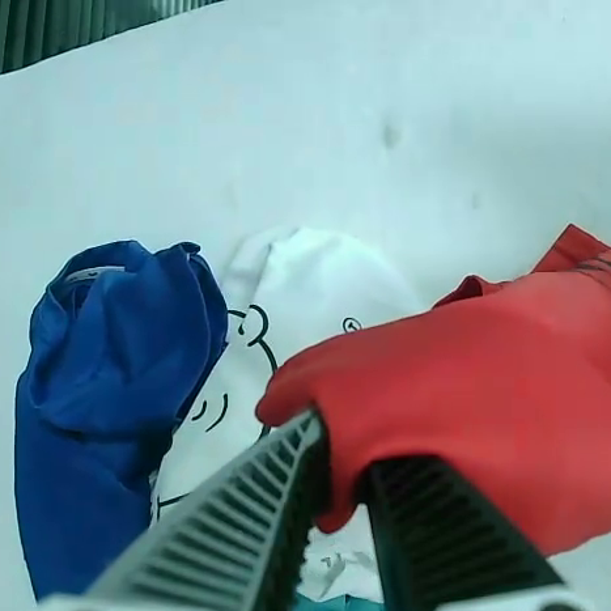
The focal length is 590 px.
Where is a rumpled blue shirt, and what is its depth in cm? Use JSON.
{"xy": [107, 394], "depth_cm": 33.0}
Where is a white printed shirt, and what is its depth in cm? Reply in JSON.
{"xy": [304, 289], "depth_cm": 32.0}
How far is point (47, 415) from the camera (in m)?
0.32
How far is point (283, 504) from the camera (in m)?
0.10
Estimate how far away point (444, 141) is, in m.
0.37
